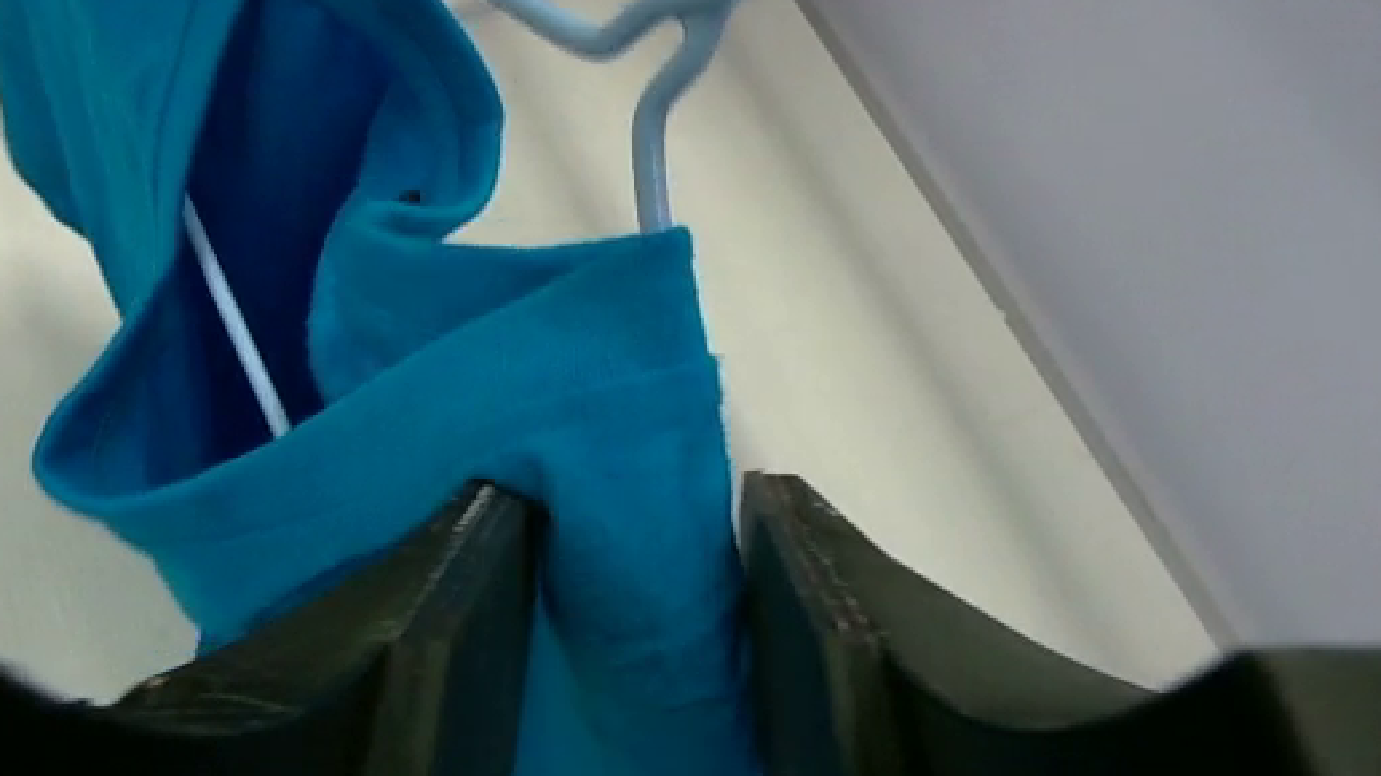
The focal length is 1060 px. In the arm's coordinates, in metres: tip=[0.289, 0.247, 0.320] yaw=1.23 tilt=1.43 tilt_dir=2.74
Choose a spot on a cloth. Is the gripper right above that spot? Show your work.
Cloth: at (279, 70)
Where the gripper would land: (636, 493)
Error right in the picture ~ -0.062 m
Error up in the picture ~ 0.088 m
Picture right, in the arm's axes = (cos(yaw), sin(yaw)) = (cos(1.23), sin(1.23)) = (0.334, 0.942)
Picture up, in the arm's axes = (-sin(yaw), cos(yaw)) = (-0.942, 0.334)
Move = error right * picture right + error up * picture up = -0.062 * (0.334, 0.942) + 0.088 * (-0.942, 0.334) = (-0.104, -0.029) m
Target = tip + move = (0.289, 0.247) + (-0.104, -0.029) = (0.185, 0.218) m
Length of the move = sqrt((-0.104)**2 + (-0.029)**2) = 0.108 m
Lined up (within 0.02 m)? 0.108 >= 0.02, so no
